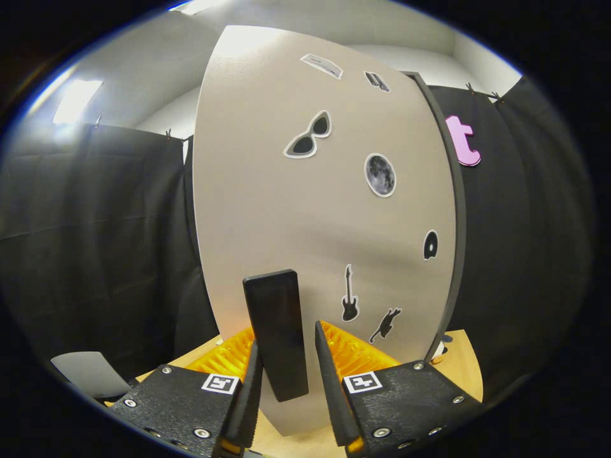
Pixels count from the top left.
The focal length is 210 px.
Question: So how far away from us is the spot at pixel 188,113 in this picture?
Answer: ~138.5 centimetres

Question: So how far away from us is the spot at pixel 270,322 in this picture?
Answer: ~11.3 centimetres

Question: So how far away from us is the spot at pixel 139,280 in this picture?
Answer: ~72.7 centimetres

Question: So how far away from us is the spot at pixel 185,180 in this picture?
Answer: ~102.5 centimetres

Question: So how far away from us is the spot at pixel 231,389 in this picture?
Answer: ~5.5 centimetres

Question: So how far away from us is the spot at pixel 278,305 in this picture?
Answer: ~11.6 centimetres

